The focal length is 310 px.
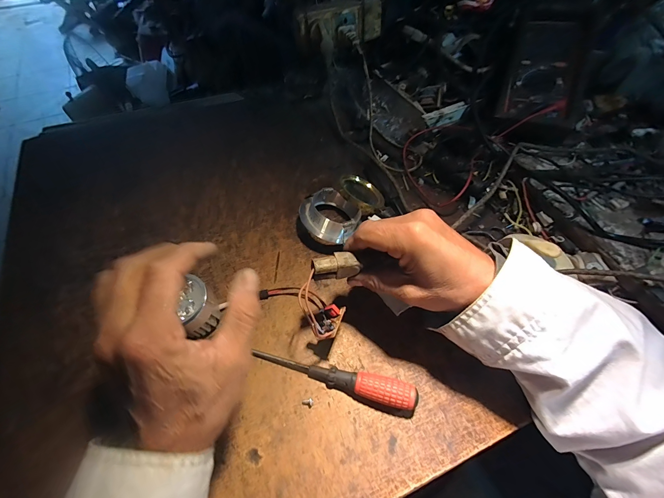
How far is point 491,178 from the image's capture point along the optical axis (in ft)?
1.510

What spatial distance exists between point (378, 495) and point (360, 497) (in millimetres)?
16

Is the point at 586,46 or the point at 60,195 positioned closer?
the point at 60,195

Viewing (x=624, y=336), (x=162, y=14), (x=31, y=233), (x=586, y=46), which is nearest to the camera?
(x=624, y=336)

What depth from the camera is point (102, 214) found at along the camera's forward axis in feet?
1.278

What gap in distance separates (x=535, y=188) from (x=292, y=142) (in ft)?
1.184

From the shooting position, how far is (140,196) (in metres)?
0.408

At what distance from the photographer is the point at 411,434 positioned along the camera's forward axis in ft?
0.919

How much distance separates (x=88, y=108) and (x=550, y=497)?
6.470 ft

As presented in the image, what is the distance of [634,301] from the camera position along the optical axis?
1.182ft

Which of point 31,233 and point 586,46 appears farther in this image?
point 586,46

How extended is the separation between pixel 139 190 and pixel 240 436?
332 millimetres

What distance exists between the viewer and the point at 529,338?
0.790 ft

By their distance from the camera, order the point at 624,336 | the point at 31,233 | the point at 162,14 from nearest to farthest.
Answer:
the point at 624,336 < the point at 31,233 < the point at 162,14

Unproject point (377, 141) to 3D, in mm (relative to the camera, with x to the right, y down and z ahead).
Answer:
(74, -173, 498)

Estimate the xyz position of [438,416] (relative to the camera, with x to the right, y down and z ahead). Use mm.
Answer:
(100, 157, 290)

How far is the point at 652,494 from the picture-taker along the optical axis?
24.1cm

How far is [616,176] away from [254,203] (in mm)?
505

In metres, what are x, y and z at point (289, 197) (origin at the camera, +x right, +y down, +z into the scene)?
(-0.058, -0.072, 0.426)

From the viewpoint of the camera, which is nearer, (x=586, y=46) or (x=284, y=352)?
(x=284, y=352)

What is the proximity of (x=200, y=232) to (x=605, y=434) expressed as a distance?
0.439m

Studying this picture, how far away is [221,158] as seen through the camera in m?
0.455

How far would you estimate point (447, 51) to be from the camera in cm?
51.6
